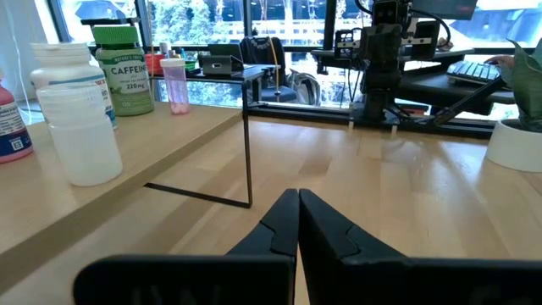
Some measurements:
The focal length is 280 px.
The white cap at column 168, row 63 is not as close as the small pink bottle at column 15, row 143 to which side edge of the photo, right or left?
left

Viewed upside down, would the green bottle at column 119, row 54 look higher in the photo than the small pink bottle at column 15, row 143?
no

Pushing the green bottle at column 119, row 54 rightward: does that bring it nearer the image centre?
yes

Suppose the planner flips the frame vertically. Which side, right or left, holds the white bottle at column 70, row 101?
left

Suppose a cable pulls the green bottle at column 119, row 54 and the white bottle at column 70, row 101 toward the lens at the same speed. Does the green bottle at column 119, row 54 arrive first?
no

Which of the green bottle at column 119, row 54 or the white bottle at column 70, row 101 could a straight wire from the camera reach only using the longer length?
the green bottle

